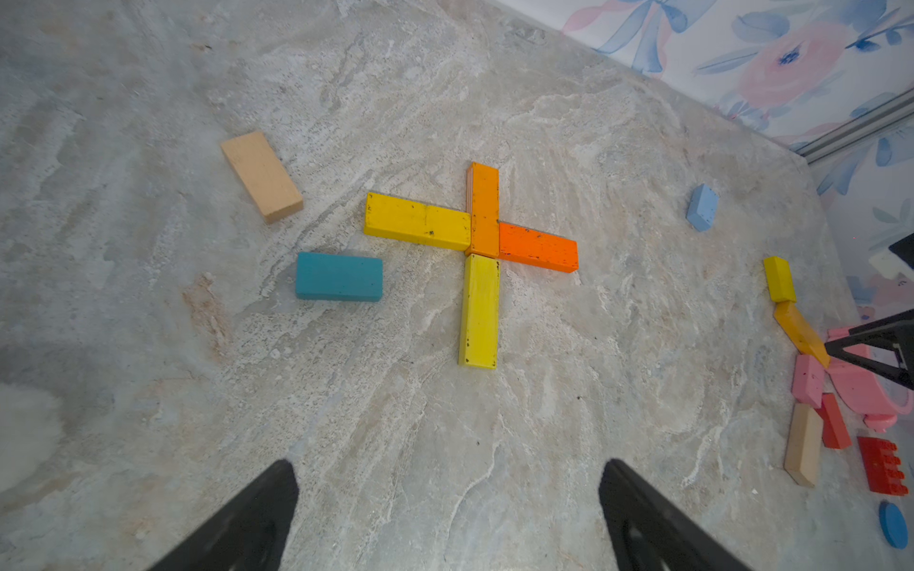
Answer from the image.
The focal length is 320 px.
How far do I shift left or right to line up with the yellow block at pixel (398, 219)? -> In the left-right direction, the yellow block at pixel (398, 219) is displaced from the claw by 4.2 centimetres to the left.
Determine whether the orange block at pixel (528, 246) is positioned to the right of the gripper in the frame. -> yes
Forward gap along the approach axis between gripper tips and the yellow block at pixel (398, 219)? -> In the pointing direction, the distance still to close between the jaws and the yellow block at pixel (398, 219) is 19.0 centimetres.
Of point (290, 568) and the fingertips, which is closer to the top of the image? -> The fingertips are nearer the top of the image than point (290, 568).
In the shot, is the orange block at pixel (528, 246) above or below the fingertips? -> The orange block at pixel (528, 246) appears above the fingertips in the shot.
